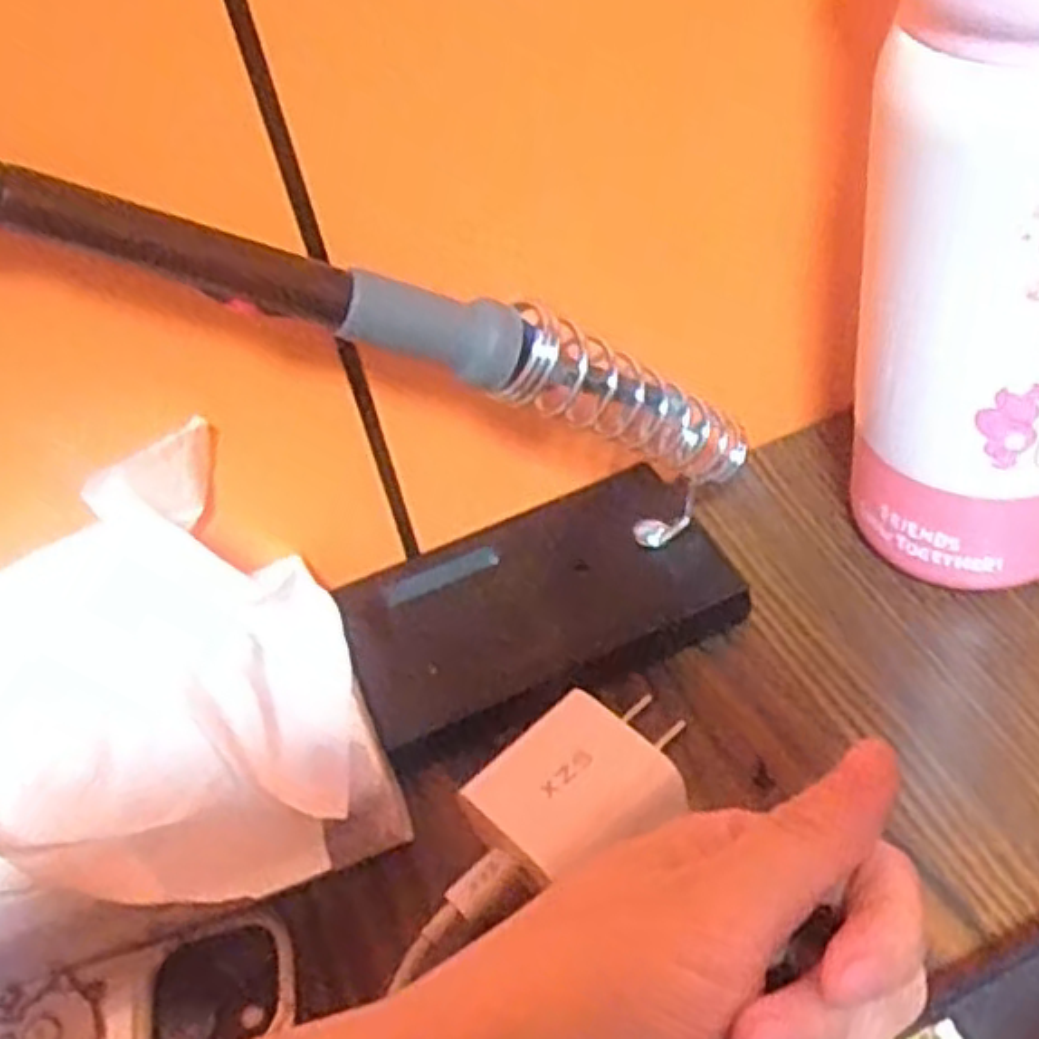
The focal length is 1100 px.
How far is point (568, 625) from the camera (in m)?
0.323
